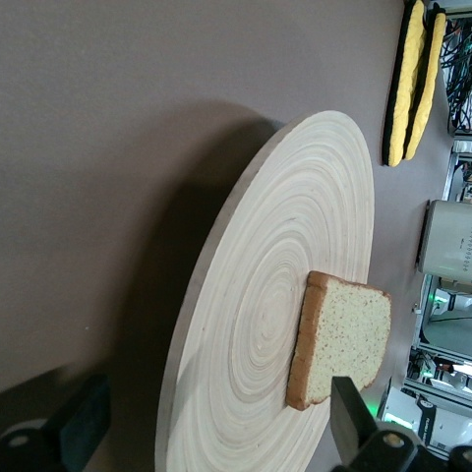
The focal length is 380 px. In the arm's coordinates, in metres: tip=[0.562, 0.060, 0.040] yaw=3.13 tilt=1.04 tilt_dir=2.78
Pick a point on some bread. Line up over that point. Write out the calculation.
Bread: at (344, 315)
Spot straight below the gripper: (143, 348)
Error right in the image ≈ 0.194 m
Error up in the image ≈ -0.077 m, after correcting for the viewing angle (in raw pixels, the point is above the landing spot)
Image right, in the arm's axes = (cos(yaw), sin(yaw)) = (cos(3.13), sin(3.13)) = (-1.000, 0.012)
Image up, in the arm's axes = (-sin(yaw), cos(yaw)) = (-0.012, -1.000)
Move = error right * image right + error up * image up = 0.194 * (-1.000, 0.012) + (-0.077) * (-0.012, -1.000) = (-0.193, 0.079) m
New position = tip + move = (0.562, 0.060) + (-0.193, 0.079) = (0.369, 0.139) m
Length of the move = sqrt((-0.193)^2 + 0.079^2) = 0.209 m
Lined up before the move (within 0.02 m)? 0.209 >= 0.02, so no
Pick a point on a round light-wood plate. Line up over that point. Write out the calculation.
Round light-wood plate: at (296, 215)
Spot straight below the gripper: (143, 348)
Error right in the image ≈ 0.142 m
Error up in the image ≈ 0.031 m
Image right, in the arm's axes = (cos(yaw), sin(yaw)) = (cos(3.13), sin(3.13)) = (-1.000, 0.012)
Image up, in the arm's axes = (-sin(yaw), cos(yaw)) = (-0.012, -1.000)
Move = error right * image right + error up * image up = 0.142 * (-1.000, 0.012) + 0.031 * (-0.012, -1.000) = (-0.142, -0.029) m
New position = tip + move = (0.562, 0.060) + (-0.142, -0.029) = (0.420, 0.031) m
Length of the move = sqrt((-0.142)^2 + (-0.029)^2) = 0.145 m
Lined up before the move (within 0.02 m)? 0.145 >= 0.02, so no
